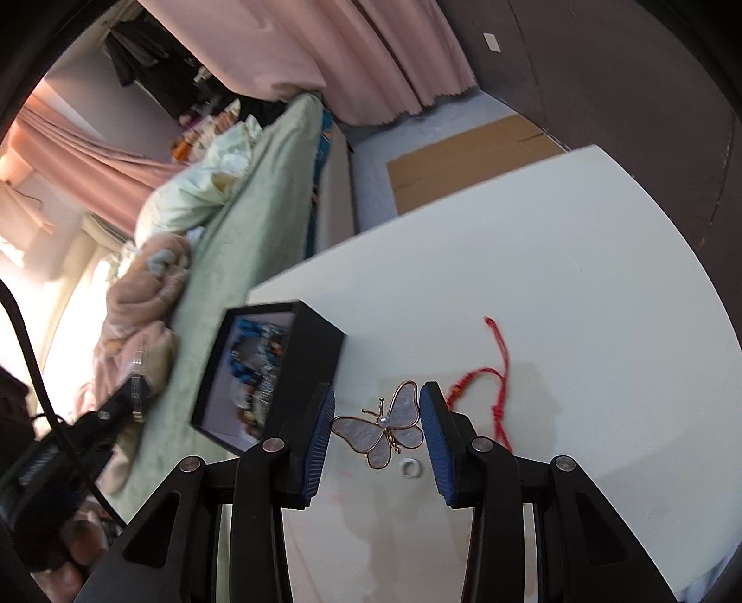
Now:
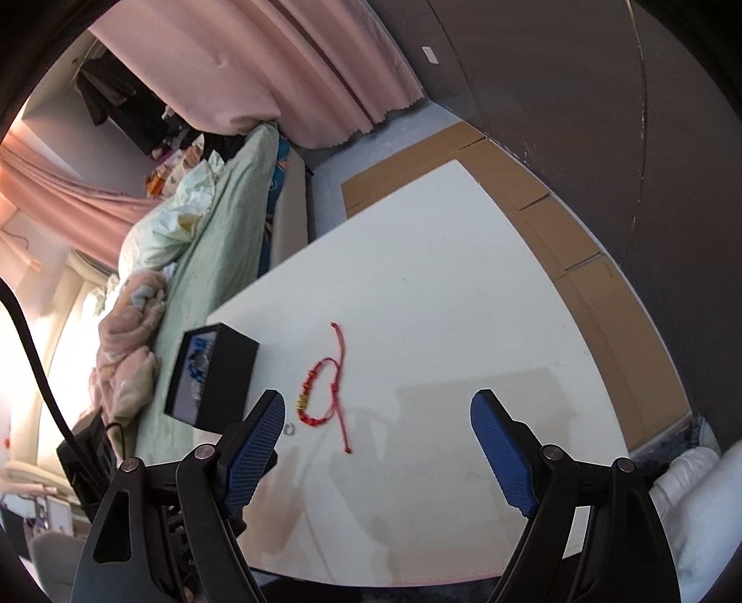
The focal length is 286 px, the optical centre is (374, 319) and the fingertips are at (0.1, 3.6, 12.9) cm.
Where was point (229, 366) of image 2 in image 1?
[305, 366]
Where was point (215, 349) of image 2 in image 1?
[292, 336]
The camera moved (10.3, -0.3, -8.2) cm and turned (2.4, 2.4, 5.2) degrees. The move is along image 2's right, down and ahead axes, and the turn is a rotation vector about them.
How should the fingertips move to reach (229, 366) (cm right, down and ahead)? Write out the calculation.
Match in image 1: (305, 366)
Lens distortion: too large to triangulate
Depth ≈ 27.1 cm
Right of the camera ≈ -15.3 cm
Down from the camera ≈ 5.0 cm
Offset = (right, down, depth) − fingertips = (-15.3, 5.0, 27.1) − (0.1, 3.6, 12.9) = (-15.4, 1.4, 14.2) cm
Is that point where the fingertips would close? no
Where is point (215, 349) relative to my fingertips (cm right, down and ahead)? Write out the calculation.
Match in image 1: (292, 336)
Lens distortion: too large to triangulate
Depth ≈ 26.0 cm
Right of the camera ≈ -16.4 cm
Down from the camera ≈ 3.1 cm
Offset = (right, down, depth) − fingertips = (-16.4, 3.1, 26.0) − (0.1, 3.6, 12.9) = (-16.5, -0.5, 13.1) cm
Is that point where the fingertips would close? no
